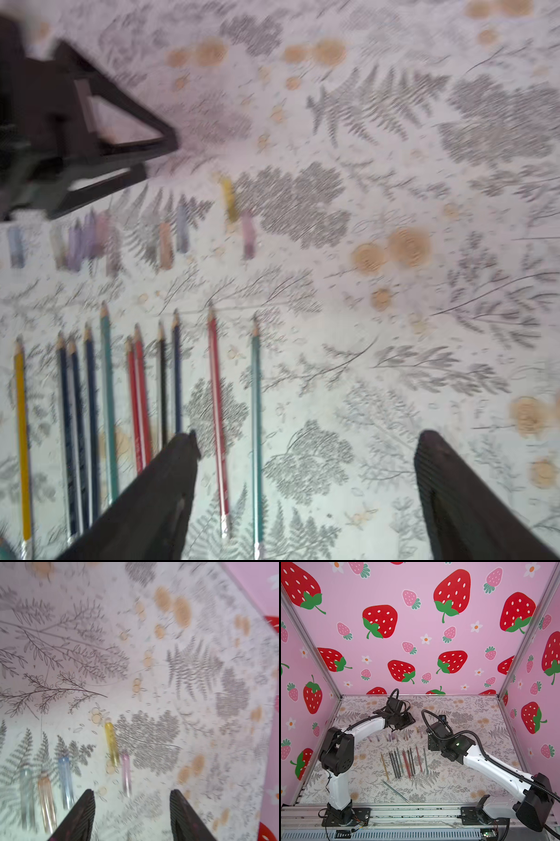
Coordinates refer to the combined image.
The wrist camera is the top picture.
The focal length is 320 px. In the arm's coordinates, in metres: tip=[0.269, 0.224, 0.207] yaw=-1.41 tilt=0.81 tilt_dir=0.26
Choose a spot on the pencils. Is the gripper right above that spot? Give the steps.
Pencils: at (135, 412)
Where the gripper would land: (327, 418)
Offset right in the picture ≈ -0.173 m
Offset up in the picture ≈ 0.002 m
Picture right, in the arm's axes = (cos(yaw), sin(yaw)) = (cos(-1.41), sin(-1.41)) = (0.160, -0.987)
Picture up, in the arm's axes = (-sin(yaw), cos(yaw)) = (0.987, 0.160)
Move = offset right × picture right + offset up × picture up = -0.173 × (0.160, -0.987) + 0.002 × (0.987, 0.160) = (-0.026, 0.171) m
New position = tip + move = (0.269, 0.224) + (-0.026, 0.171) = (0.243, 0.395) m
Distance to move = √((-0.026)² + 0.171²) = 0.173 m
Lined up (within 0.02 m)? 0.173 ≥ 0.02, so no
